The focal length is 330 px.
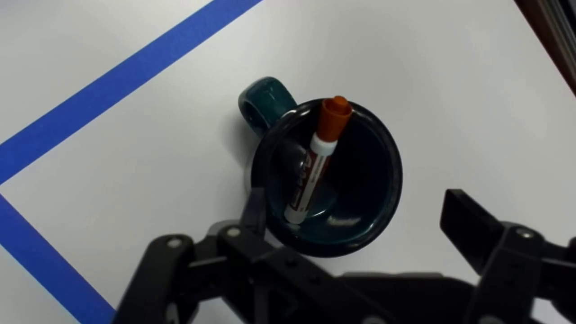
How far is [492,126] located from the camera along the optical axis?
35.1cm

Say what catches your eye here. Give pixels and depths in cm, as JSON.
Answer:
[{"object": "marker", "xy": [317, 160], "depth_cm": 23.3}]

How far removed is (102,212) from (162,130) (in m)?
0.081

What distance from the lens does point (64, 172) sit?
0.261m

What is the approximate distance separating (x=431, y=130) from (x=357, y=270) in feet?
0.519

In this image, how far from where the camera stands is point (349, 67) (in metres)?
0.317

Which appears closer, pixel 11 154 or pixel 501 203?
pixel 11 154

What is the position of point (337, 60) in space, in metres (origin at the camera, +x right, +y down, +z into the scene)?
(0.045, -0.098, 0.314)

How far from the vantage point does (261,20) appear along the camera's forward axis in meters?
0.298

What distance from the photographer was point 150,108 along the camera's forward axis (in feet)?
0.904

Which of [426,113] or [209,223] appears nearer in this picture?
[209,223]

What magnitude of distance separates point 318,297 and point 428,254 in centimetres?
29.2

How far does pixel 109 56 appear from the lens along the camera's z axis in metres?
0.270

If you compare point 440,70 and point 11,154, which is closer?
point 11,154

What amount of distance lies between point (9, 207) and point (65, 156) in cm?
5.5

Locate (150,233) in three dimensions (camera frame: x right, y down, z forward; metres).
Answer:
(-0.116, 0.058, 0.274)

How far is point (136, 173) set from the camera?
27.2cm

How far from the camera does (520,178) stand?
35.8 centimetres
